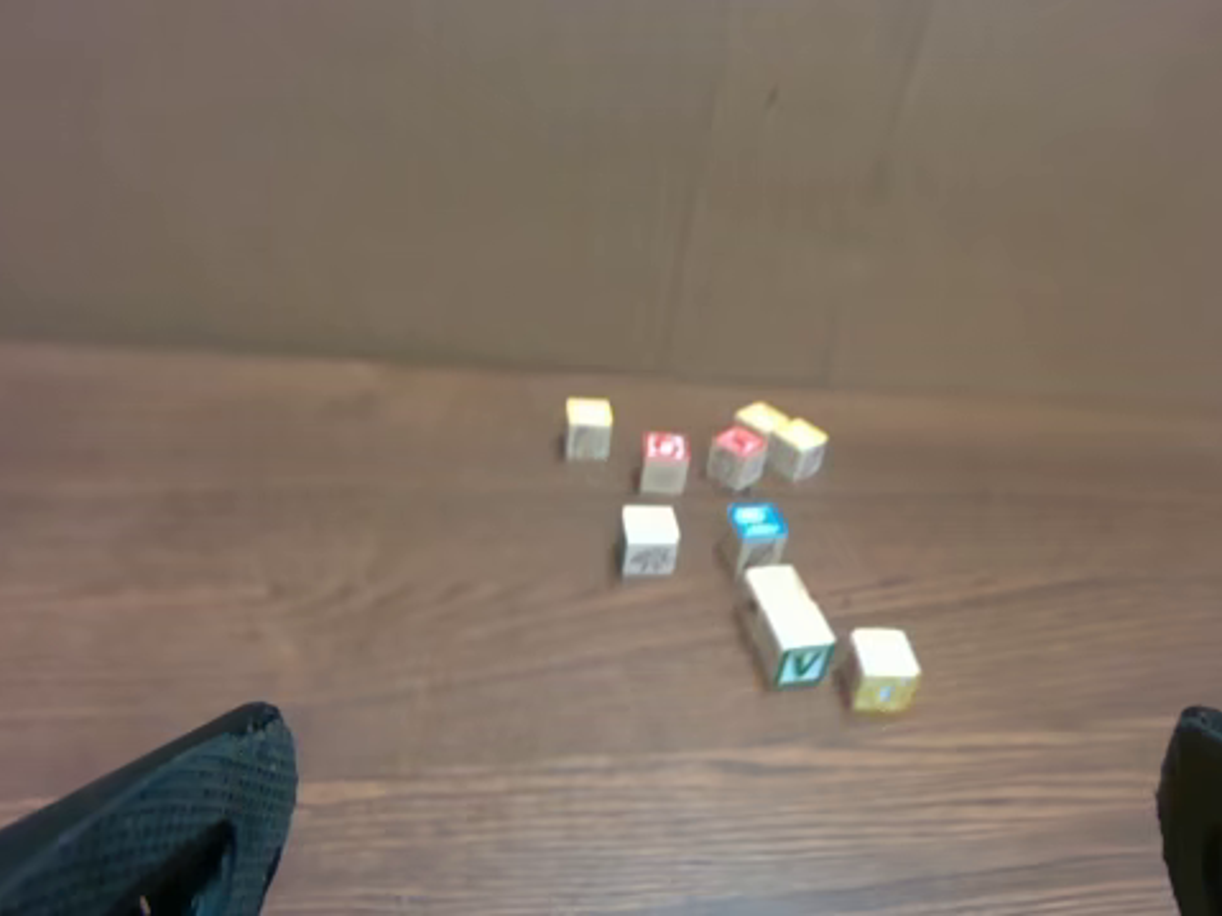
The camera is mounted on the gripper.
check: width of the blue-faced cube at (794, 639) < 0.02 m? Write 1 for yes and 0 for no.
0

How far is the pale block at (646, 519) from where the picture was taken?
0.478 m.

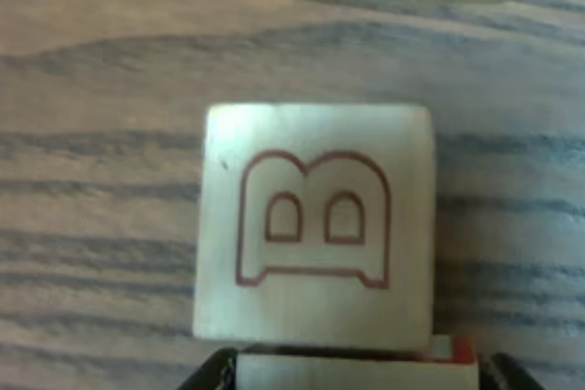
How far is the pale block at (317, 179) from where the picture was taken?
0.083 m.

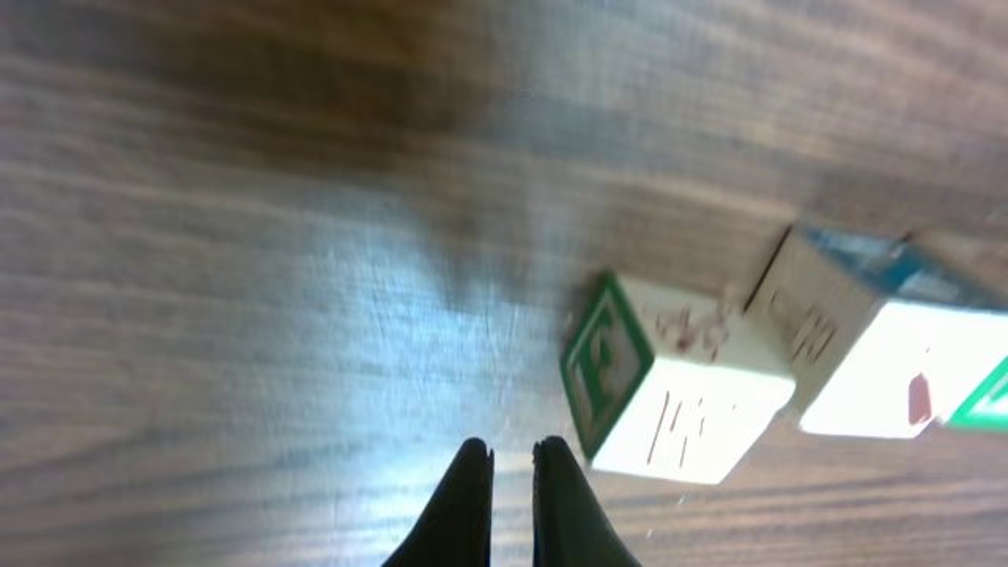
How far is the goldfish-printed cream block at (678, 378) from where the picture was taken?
0.093 m.

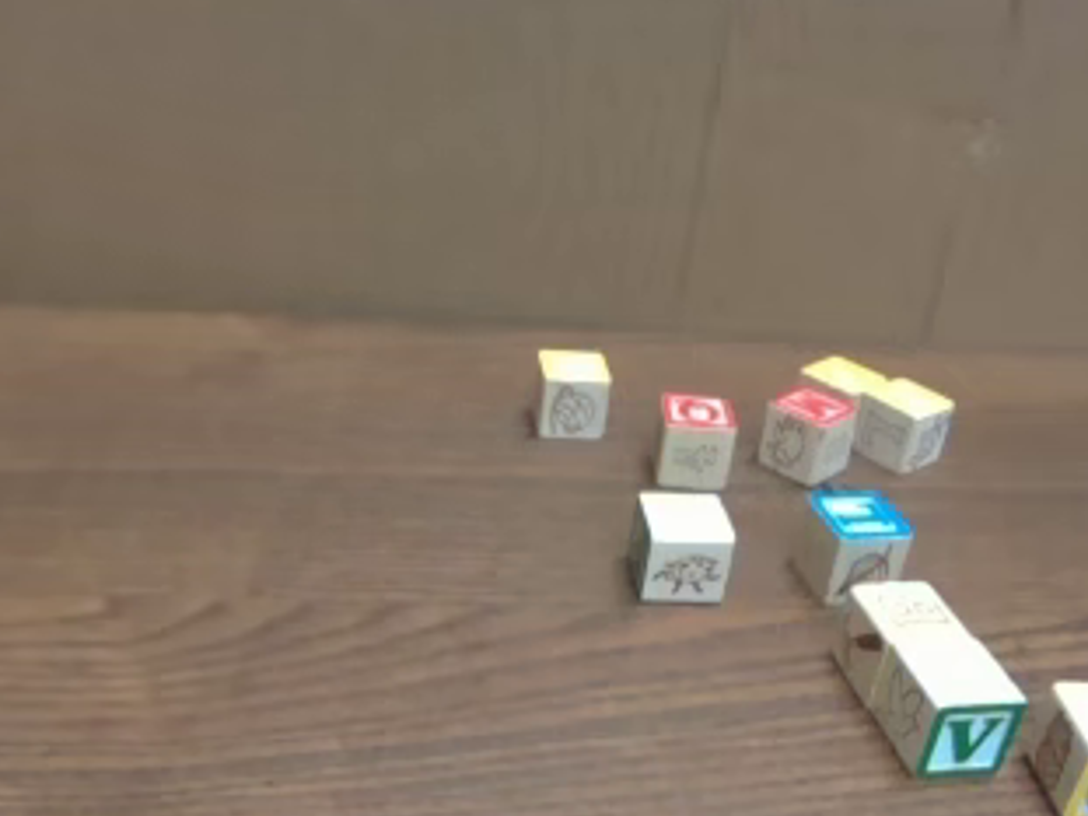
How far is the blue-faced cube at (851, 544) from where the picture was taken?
0.407 m.

